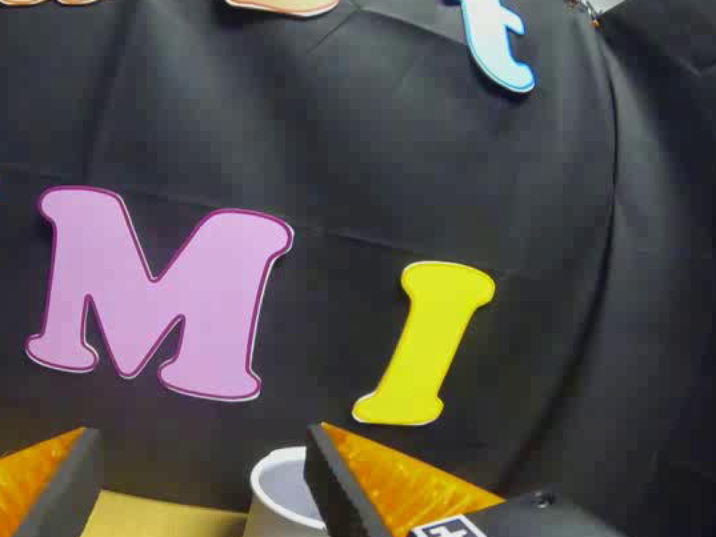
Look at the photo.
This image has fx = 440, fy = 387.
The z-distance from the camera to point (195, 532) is 0.558 m.
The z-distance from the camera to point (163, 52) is 0.493 m.
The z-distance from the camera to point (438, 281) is 0.661 m.
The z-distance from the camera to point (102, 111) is 0.482 m.
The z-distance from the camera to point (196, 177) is 0.537 m.
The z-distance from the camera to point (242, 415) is 0.610 m.
